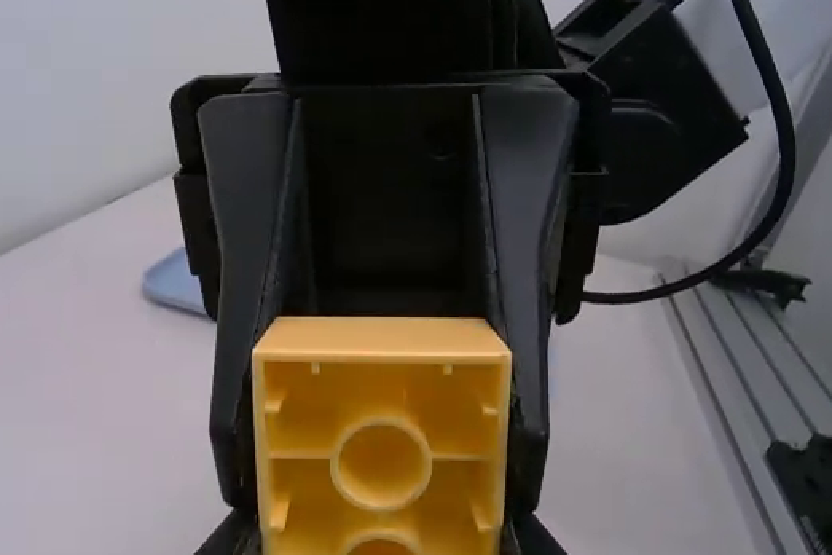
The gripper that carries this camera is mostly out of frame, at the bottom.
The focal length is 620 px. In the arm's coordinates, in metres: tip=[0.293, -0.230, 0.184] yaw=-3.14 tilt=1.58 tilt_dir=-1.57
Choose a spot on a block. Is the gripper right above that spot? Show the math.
Block: pixel (383, 509)
Where the gripper would land: (373, 530)
Gap right in the image ≈ -0.001 m
Gap up in the image ≈ -0.011 m (measured in the arm's xy plane; from this camera angle, the point appears above the landing spot)
Image right, in the arm's axes = (cos(yaw), sin(yaw)) = (cos(-3.14), sin(-3.14)) = (-1.000, -0.002)
Image up, in the arm's axes = (-sin(yaw), cos(yaw)) = (0.002, -1.000)
Move = gap right · image right + gap up · image up = -0.001 · (-1.000, -0.002) + (-0.011) · (0.002, -1.000) = (0.001, 0.011) m
Goal = tip + move = (0.293, -0.230) + (0.001, 0.011) = (0.294, -0.219) m
Distance to move = √(0.001² + 0.011²) = 0.011 m
Lined up (within 0.02 m)? 0.011 < 0.02, so yes
